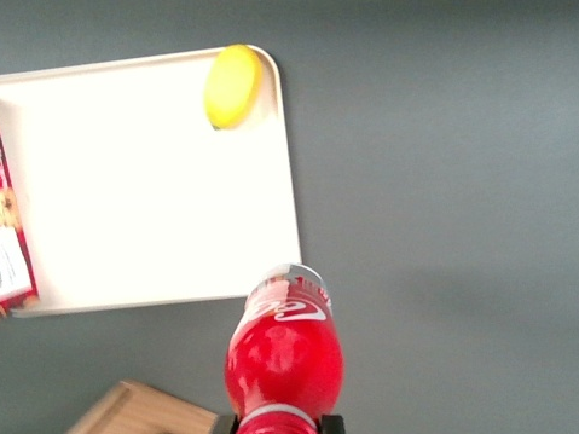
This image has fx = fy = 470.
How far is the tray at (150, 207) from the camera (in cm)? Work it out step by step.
Real size: about 30.4 cm
Edge pixels: (17, 198), (289, 165)
Size in pixels = sqrt((289 - 17)^2 + (198 - 165)^2) = 274 px
Distance = focal length * real size / size in pixels = 470 * 30.4 / 274 = 52.1 cm
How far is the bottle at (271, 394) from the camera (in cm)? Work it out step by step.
Real size: about 4.3 cm
Edge pixels: (229, 394), (339, 394)
Size in pixels = 339 - 229 = 110 px
Distance = focal length * real size / size in pixels = 470 * 4.3 / 110 = 18.4 cm
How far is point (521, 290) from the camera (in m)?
0.519
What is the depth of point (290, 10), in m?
0.456
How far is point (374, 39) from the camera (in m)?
0.460
